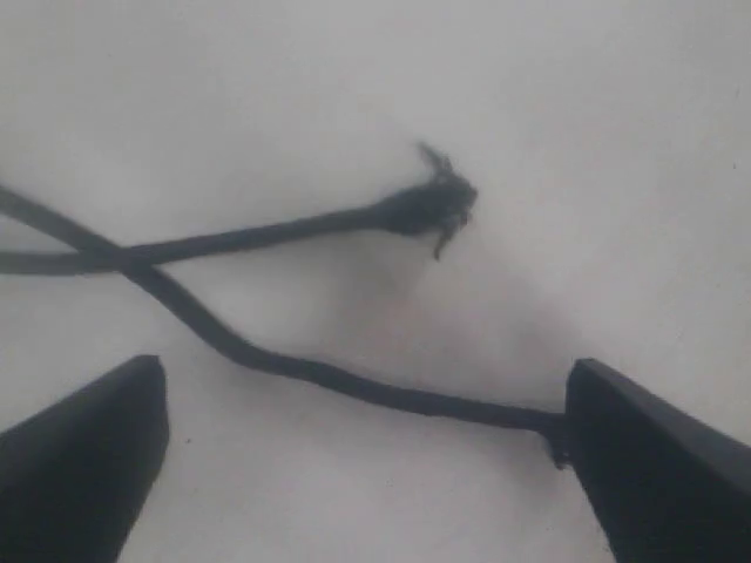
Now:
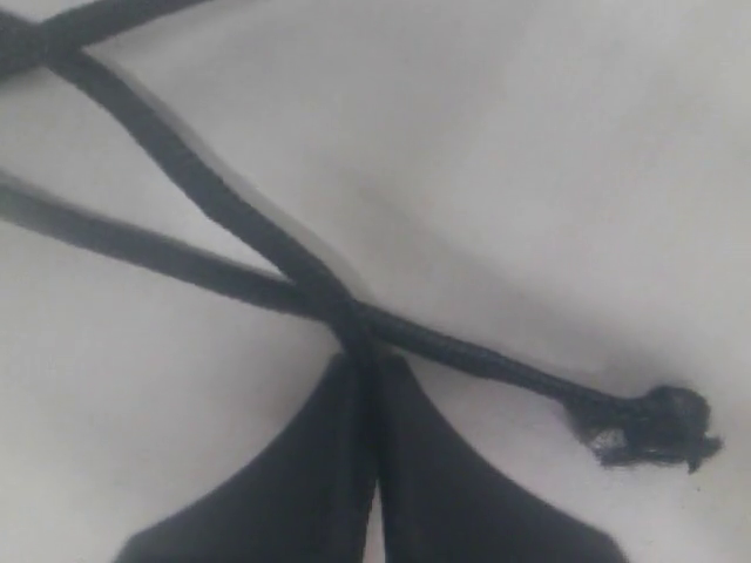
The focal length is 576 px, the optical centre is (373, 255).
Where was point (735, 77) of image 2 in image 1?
[598, 322]
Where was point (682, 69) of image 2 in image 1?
[568, 310]
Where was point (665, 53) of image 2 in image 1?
[560, 298]
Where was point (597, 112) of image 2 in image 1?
[516, 323]
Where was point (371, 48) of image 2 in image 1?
[390, 252]
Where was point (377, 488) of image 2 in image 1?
on the gripper
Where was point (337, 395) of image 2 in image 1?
on the gripper
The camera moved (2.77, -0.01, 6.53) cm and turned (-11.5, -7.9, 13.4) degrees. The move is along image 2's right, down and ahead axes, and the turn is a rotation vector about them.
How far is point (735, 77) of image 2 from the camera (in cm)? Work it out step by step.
Match in image 1: (598, 322)
Lens distortion: small
Corrected for the turn = (598, 322) rotated by (11.5, 7.9, -13.4) degrees = (693, 140)
Shift in y = 140 - 77 = 63 px
Pixels from centre = 140 - 255 = -115 px
Depth = (focal length · move down - pixels from centre · move ahead) / shift = (576 · (-0.01) - (-115) · 6.53) / 63 = (-5.76 - (-750.95)) / 63 = 745.19 / 63 = 11.8 cm
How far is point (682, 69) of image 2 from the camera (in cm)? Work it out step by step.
Match in image 1: (568, 310)
Lens distortion: small
Corrected for the turn = (568, 310) rotated by (11.5, 7.9, -13.4) degrees = (657, 135)
Shift in y = 135 - 69 = 66 px
Pixels from centre = 135 - 255 = -120 px
Depth = (focal length · move down - pixels from centre · move ahead) / shift = (576 · (-0.01) - (-120) · 6.53) / 66 = (-5.76 - (-783.6)) / 66 = 777.84 / 66 = 11.8 cm
